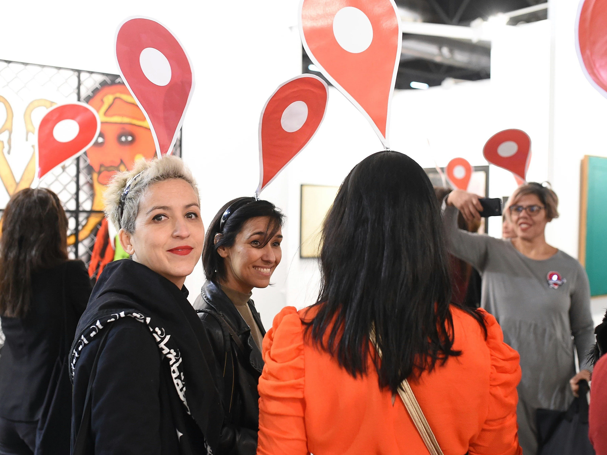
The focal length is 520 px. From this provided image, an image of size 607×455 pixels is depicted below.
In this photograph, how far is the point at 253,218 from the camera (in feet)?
6.29

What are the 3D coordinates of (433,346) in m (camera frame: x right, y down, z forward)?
(0.26, 0.23, 1.03)

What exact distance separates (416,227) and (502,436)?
496mm

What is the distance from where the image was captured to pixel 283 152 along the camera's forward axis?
2.28 m

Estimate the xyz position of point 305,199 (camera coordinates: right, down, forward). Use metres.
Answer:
(0.02, -0.22, 4.20)

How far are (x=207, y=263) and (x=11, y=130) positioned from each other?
5.78 feet

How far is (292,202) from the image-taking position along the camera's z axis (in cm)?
411

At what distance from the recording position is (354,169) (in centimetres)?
110

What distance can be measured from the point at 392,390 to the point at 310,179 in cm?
336

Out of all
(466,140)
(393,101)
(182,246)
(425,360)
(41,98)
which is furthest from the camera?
(393,101)

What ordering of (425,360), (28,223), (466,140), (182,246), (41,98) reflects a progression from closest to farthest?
(425,360), (182,246), (28,223), (41,98), (466,140)

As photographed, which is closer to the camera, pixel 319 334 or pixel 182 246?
pixel 319 334

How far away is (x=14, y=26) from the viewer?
2980mm

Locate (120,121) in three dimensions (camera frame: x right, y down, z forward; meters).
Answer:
(-1.13, -0.66, 3.23)

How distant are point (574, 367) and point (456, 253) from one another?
0.72 m

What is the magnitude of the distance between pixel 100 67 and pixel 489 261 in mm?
2523

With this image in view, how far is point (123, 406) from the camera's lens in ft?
3.36

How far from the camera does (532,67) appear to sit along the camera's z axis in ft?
11.6

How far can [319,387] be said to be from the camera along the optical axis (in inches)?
40.4

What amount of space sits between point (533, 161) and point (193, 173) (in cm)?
228

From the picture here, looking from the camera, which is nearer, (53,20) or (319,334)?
(319,334)

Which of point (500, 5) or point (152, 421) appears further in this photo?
point (500, 5)

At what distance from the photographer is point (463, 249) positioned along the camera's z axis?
2523 mm
